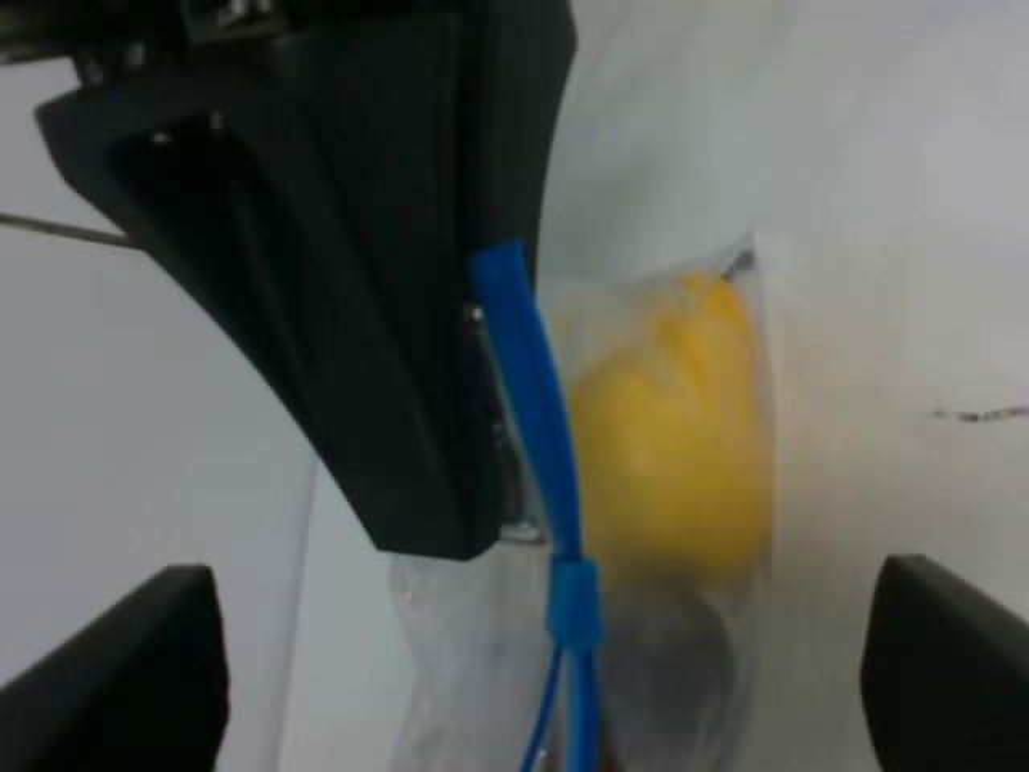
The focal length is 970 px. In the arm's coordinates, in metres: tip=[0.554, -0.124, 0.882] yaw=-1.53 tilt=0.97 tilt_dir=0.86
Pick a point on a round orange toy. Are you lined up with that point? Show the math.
Round orange toy: pixel (672, 459)
Where the gripper would land if lowered vertically: (550, 629)
Gap right in the image ≈ -0.039 m (as if seen from straight overhead; perspective puts the point's pixel right of the landing spot)
Gap up in the image ≈ 0.033 m
Image right, in the arm's axes = (cos(yaw), sin(yaw)) = (cos(-1.53), sin(-1.53)) = (0.041, -0.999)
Image up, in the arm's axes = (-sin(yaw), cos(yaw)) = (0.999, 0.041)
Move = gap right × image right + gap up × image up = -0.039 × (0.041, -0.999) + 0.033 × (0.999, 0.041) = (0.031, 0.040) m
Target = tip + move = (0.554, -0.124) + (0.031, 0.040) = (0.585, -0.084) m
Length of the move = √(0.031² + 0.040²) = 0.051 m
Lined up (within 0.02 m)? 0.051 ≥ 0.02, so no
